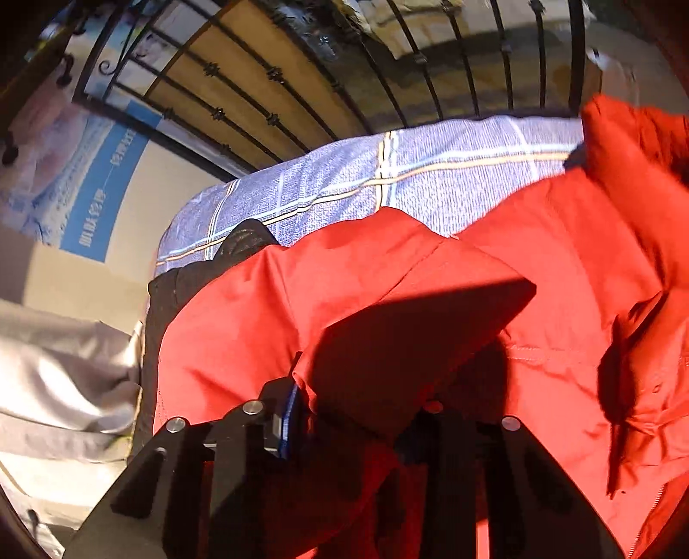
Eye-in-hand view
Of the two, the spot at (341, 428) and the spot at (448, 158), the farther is the spot at (448, 158).
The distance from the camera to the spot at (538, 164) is 182 mm.
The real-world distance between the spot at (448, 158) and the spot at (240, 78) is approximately 639 mm.
